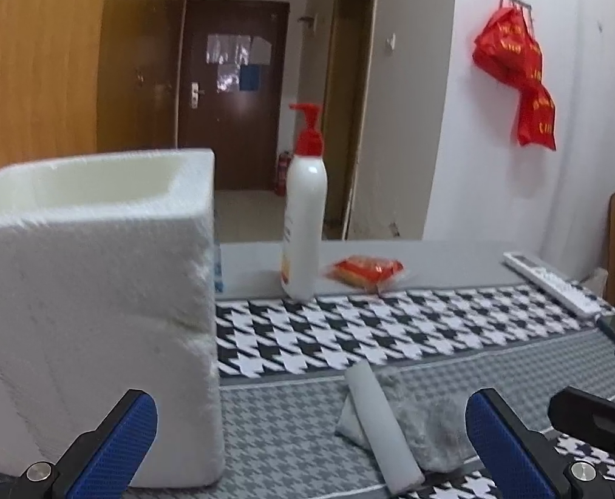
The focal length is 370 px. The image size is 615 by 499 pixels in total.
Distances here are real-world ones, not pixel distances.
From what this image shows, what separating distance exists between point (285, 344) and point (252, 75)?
369.2 cm

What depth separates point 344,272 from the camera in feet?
1.435

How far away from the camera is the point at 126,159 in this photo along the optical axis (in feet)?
0.811

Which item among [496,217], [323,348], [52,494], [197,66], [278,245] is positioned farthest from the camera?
[197,66]

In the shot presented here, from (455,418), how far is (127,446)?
0.636 ft

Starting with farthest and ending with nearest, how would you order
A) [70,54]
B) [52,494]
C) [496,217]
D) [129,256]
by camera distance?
[496,217] > [70,54] > [129,256] > [52,494]

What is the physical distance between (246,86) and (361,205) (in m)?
2.164

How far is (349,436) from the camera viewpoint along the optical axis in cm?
22.4

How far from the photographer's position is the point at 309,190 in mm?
351

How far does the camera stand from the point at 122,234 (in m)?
0.116

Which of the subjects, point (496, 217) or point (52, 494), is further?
point (496, 217)

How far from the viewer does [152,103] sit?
2.160 meters

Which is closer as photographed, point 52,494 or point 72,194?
point 52,494

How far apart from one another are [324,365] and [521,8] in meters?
1.697

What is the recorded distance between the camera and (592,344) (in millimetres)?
341

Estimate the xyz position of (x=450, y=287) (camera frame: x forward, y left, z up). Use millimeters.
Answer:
(452, -182, -46)

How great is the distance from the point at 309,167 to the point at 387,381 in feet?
0.681

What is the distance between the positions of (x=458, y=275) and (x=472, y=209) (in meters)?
1.133

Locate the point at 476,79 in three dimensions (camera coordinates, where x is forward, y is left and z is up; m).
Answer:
(1.264, -0.659, 0.686)

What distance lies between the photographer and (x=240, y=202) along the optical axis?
3466 mm

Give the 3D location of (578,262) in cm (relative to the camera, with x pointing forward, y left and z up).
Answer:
(179.7, -160.5, -4.2)

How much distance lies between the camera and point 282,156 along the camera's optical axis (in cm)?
379.0

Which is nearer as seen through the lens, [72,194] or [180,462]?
[180,462]
